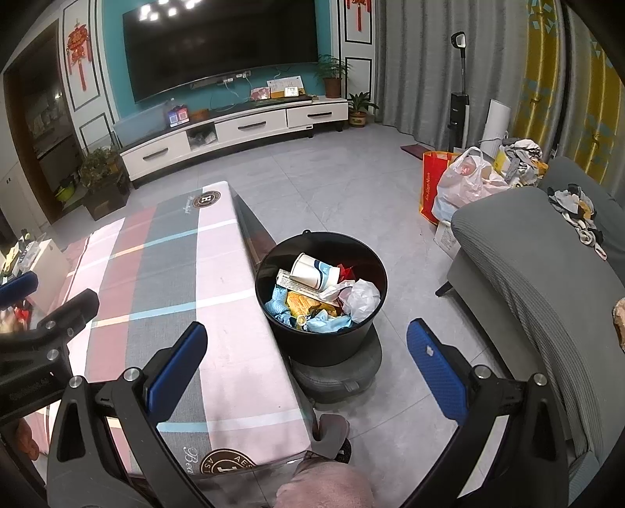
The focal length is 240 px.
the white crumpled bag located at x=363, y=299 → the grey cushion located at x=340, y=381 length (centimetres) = 19.6
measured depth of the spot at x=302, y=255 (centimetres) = 47.0
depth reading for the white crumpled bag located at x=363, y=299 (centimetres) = 37.2
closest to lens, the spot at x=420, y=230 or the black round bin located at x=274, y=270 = black round bin located at x=274, y=270
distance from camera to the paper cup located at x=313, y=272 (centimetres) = 43.1
